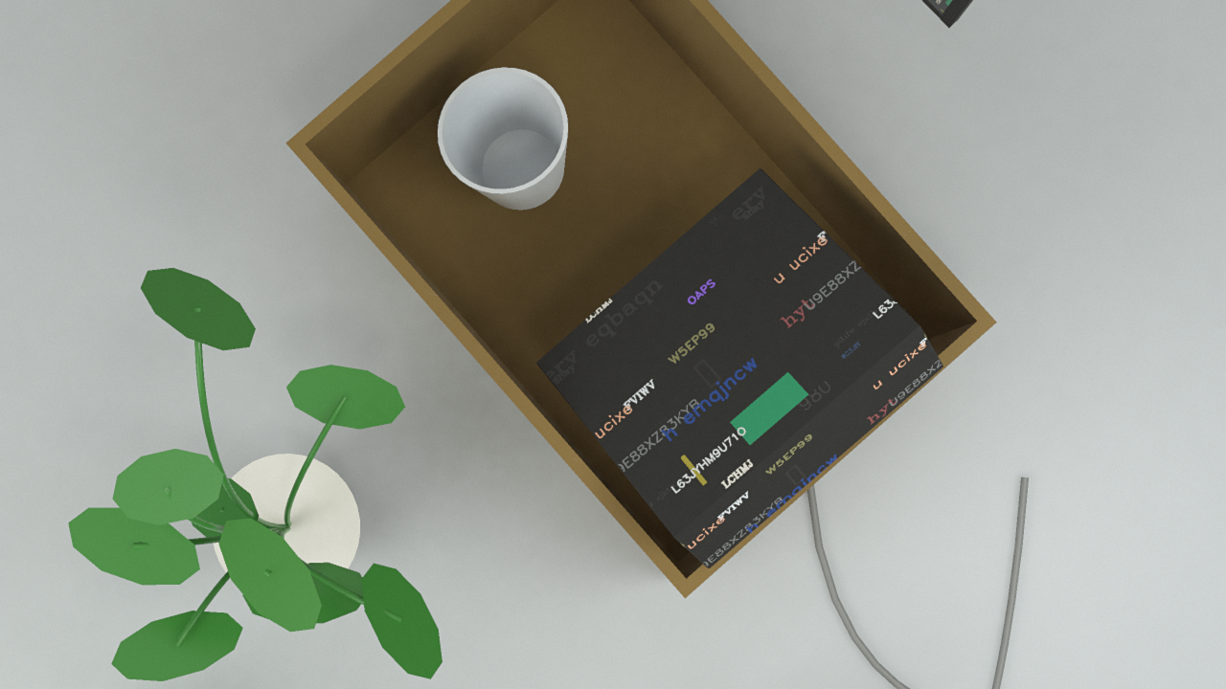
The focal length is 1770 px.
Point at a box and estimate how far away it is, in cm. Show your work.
Location: (738, 366)
Edge pixels: (619, 468), (856, 263)
Size in pixels = √((856 − 619)² + (468 − 263)²) = 313 px
Real size ≈ 19.2 cm
Distance = focal length × real size / size in pixels = 1770 × 19.2 / 313 = 108.6 cm
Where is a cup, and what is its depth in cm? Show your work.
Location: (506, 137)
Edge pixels: (496, 201), (508, 68)
Size in pixels = √((508 − 496)² + (201 − 68)²) = 134 px
Real size ≈ 9.2 cm
Distance = focal length × real size / size in pixels = 1770 × 9.2 / 134 = 121.5 cm
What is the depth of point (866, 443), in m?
1.274
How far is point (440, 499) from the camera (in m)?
1.273
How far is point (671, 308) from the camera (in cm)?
112.5
